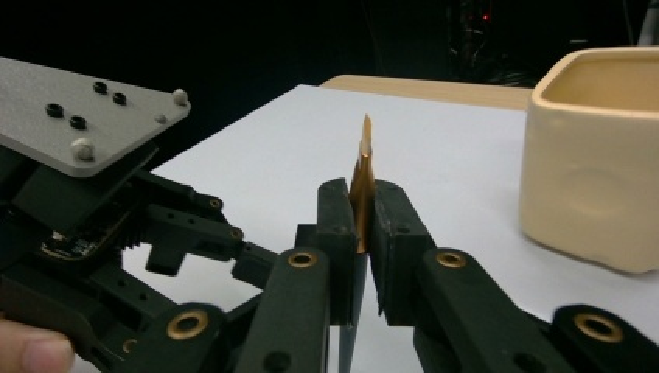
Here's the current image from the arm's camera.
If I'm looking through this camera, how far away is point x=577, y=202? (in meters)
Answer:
~0.195m
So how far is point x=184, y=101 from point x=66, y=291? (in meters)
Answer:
~0.082m
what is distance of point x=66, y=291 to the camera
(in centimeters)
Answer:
~11.9cm
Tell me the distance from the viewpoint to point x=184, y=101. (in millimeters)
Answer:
~140mm
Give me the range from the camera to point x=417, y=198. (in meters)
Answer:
~0.312m
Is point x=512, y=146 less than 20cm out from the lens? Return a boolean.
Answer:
False
